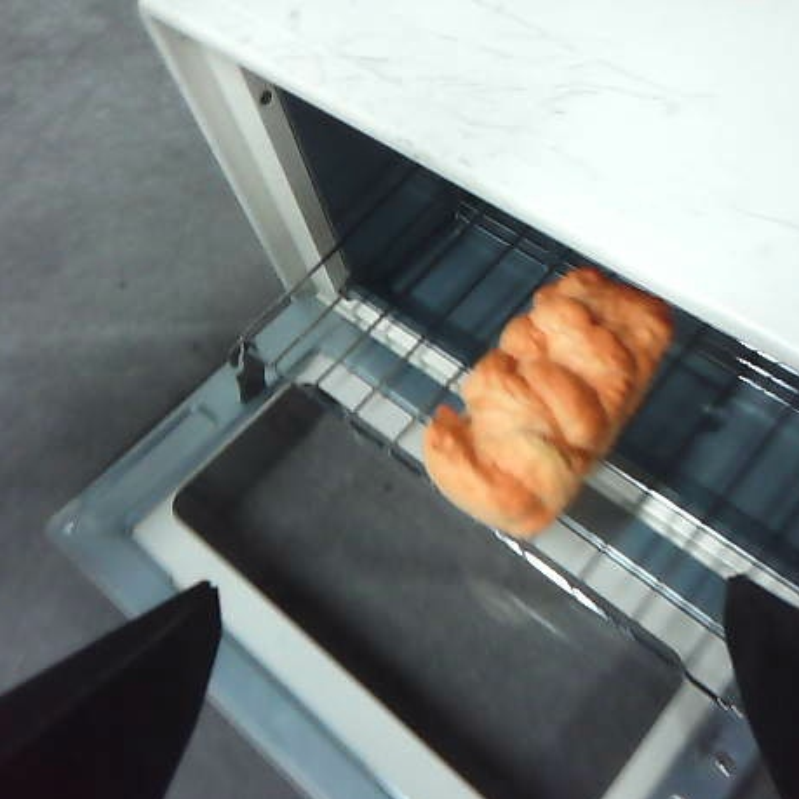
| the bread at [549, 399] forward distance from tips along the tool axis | 14.4 cm |
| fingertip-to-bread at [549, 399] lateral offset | right 2.6 cm |
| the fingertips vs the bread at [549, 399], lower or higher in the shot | lower |
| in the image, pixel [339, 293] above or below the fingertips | above |
